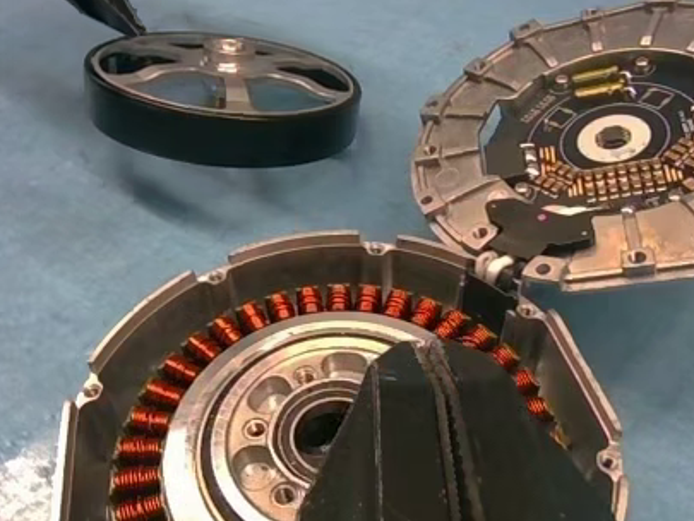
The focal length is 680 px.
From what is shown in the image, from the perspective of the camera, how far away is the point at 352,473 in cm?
7.0

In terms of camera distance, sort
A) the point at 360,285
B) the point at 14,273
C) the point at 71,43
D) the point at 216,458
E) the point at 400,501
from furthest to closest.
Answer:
the point at 71,43, the point at 14,273, the point at 360,285, the point at 216,458, the point at 400,501

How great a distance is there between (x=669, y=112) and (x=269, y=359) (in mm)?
109

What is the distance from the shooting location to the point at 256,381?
129mm

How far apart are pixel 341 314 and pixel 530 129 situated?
7.2 centimetres

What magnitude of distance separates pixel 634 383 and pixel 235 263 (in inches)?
3.83

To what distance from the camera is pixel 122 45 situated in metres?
0.218

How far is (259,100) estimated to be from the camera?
204mm

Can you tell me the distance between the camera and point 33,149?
23.5cm

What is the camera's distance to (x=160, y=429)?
12.5 centimetres

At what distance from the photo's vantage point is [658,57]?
170 mm

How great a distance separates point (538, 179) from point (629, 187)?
2.0 centimetres

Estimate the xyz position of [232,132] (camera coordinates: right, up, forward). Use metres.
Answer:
(-0.031, 0.034, 0.184)

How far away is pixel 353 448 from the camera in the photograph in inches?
2.90

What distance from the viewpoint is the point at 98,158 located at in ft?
0.754

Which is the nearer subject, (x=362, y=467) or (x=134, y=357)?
(x=362, y=467)

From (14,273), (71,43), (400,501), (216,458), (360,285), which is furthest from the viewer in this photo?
(71,43)

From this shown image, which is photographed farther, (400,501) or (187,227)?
(187,227)

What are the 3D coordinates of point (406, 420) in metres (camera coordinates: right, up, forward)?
(0.007, -0.018, 0.075)

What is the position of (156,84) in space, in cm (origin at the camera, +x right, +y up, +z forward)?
(-5.6, 5.1, 20.0)

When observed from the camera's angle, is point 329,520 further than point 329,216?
No

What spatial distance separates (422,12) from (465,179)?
160mm

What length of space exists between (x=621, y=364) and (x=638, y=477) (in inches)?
1.18
